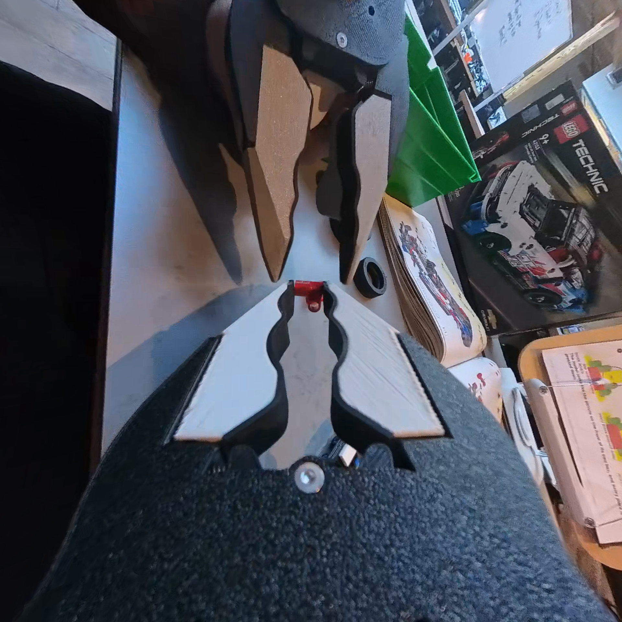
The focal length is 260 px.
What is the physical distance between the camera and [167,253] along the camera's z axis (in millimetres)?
146

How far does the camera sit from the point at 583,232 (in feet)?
1.528

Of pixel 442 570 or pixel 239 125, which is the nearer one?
pixel 442 570

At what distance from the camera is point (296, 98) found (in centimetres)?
12.1

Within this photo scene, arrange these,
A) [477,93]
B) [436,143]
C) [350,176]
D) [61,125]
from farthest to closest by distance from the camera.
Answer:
1. [477,93]
2. [436,143]
3. [61,125]
4. [350,176]

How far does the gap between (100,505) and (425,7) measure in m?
3.784

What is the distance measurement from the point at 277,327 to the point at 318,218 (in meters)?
0.184

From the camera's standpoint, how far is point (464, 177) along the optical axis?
1.245ft

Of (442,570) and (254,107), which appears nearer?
(442,570)

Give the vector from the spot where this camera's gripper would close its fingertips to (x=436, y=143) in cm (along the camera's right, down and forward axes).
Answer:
(14.1, -17.4, 14.0)

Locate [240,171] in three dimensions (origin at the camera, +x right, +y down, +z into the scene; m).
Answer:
(-0.055, -0.108, 0.202)

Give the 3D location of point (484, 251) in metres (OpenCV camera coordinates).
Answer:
(0.383, -0.130, 0.576)

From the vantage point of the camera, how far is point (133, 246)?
0.443 ft

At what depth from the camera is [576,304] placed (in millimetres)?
458

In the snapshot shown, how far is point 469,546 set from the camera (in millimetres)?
43

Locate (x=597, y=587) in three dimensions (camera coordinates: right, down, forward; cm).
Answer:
(99.7, 96.4, 90.9)

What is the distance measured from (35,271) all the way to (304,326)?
0.189 metres

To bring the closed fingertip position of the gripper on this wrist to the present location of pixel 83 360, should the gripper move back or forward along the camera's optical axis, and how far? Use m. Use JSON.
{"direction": "forward", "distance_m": 0.021}

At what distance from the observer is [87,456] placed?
0.147 metres

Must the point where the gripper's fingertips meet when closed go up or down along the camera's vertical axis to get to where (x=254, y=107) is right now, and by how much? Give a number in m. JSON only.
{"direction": "up", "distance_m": 0.075}

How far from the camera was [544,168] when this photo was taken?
0.519 metres

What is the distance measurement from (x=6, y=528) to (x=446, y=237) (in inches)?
26.92

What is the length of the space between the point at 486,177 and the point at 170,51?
0.665m

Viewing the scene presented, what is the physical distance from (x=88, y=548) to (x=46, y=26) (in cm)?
136.0

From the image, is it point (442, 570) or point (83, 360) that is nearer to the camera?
point (442, 570)

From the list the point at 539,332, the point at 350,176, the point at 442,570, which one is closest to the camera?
the point at 442,570

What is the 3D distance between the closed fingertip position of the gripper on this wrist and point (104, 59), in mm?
1285
